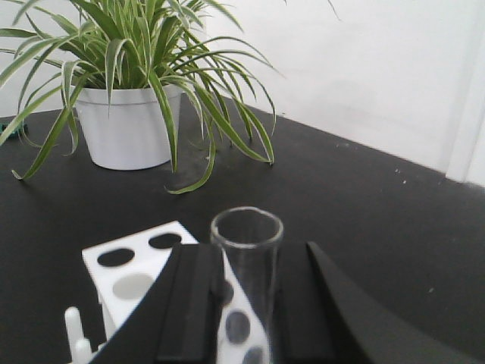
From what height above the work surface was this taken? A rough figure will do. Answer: 0.25 m.
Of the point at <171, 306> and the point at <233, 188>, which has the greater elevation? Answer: The point at <171, 306>.
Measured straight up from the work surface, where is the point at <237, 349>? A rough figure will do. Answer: 0.17 m.
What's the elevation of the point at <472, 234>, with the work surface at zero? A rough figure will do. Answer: 0.00 m.
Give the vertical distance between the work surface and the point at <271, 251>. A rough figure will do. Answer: 0.20 m.
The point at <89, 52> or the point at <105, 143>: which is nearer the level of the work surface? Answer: The point at <105, 143>.
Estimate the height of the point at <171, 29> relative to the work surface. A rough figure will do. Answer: 0.21 m.
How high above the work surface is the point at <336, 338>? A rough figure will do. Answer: 0.19 m.
